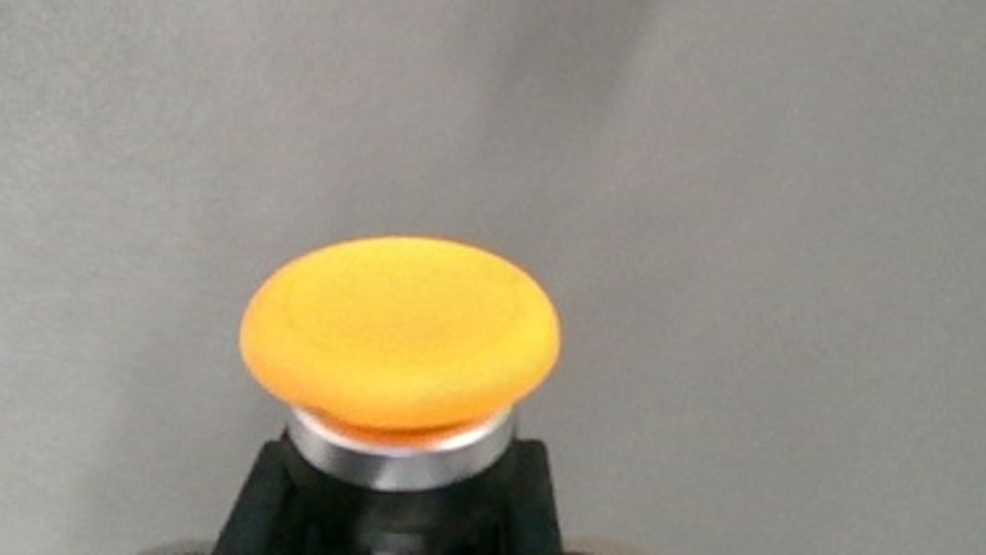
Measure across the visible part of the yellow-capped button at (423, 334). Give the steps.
Actual size ≈ 4.2 cm
Edges: (241, 334), (559, 334)
Apparent size = 559 - 241 = 318 px
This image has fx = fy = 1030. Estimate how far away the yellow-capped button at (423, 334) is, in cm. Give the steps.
Depth = focal length × actual size / apparent size = 1030 × 4.2 / 318 = 13.6 cm
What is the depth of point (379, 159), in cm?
27.1
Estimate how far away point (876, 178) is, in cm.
29.9
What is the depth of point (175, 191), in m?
0.265
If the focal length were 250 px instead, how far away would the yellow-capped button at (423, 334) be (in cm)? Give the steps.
Depth = focal length × actual size / apparent size = 250 × 4.2 / 318 = 3.3 cm
